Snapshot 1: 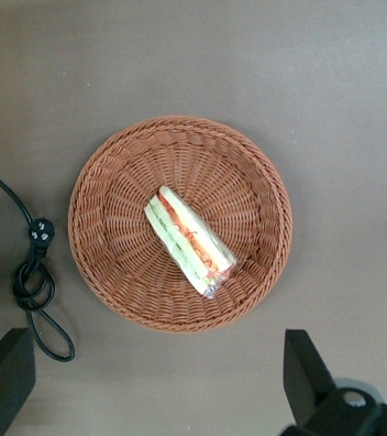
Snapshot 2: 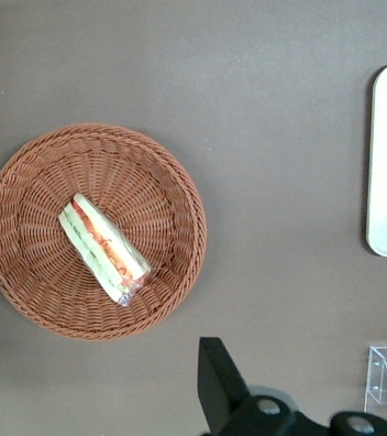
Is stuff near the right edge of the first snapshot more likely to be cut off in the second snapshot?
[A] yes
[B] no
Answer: B
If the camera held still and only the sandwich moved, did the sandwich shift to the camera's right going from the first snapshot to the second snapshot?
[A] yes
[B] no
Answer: B
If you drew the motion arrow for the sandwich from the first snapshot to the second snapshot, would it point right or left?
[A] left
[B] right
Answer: A
